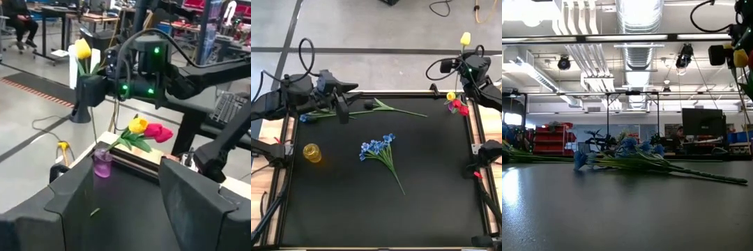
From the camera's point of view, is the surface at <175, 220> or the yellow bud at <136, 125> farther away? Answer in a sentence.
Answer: The yellow bud at <136, 125> is the more distant one.
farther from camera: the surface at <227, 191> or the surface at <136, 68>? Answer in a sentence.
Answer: The surface at <136, 68> is deeper.
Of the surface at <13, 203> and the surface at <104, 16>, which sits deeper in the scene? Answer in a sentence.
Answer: I think the surface at <104, 16>.
